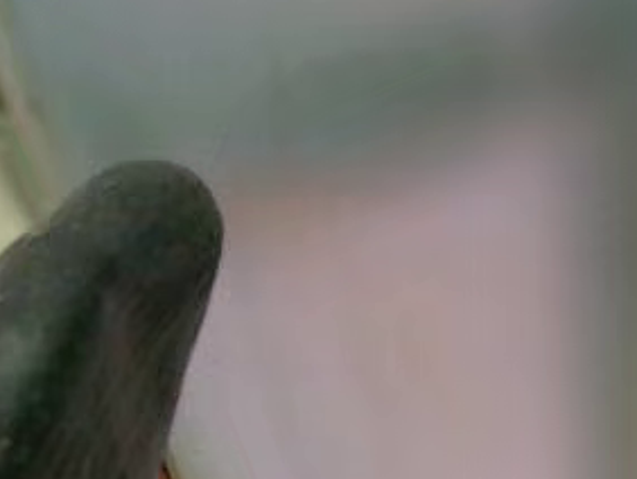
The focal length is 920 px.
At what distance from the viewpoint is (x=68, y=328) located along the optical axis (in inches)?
2.74

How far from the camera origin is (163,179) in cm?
9.8

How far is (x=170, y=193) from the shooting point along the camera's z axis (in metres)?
0.095

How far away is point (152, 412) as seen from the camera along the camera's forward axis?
0.273ft

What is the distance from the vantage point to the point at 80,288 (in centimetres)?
7.3

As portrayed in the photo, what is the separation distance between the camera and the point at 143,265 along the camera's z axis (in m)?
0.081
